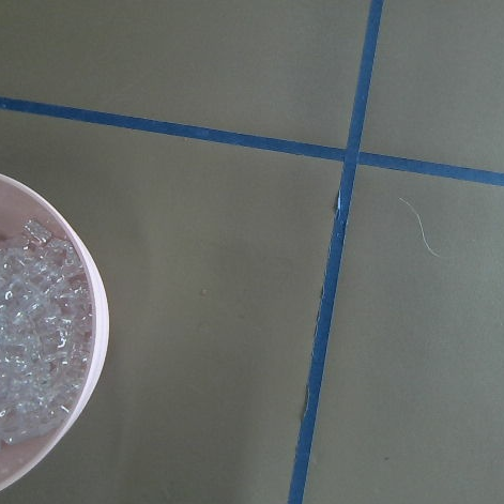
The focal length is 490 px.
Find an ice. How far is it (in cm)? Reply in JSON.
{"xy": [11, 321], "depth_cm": 33.7}
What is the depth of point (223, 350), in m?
0.376
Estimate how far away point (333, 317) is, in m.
0.376
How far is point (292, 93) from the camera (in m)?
0.402
